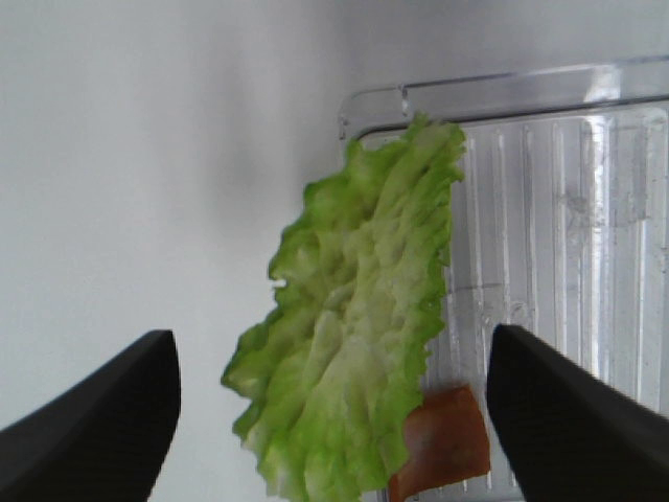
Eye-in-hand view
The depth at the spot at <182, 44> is 20 centimeters.
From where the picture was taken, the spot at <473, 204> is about 21 centimeters away.
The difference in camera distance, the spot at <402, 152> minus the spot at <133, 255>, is -7 centimeters.
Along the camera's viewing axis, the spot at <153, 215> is 21 centimeters out.
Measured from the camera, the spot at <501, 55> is 20 centimeters away.
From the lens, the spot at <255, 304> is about 22 centimeters away.
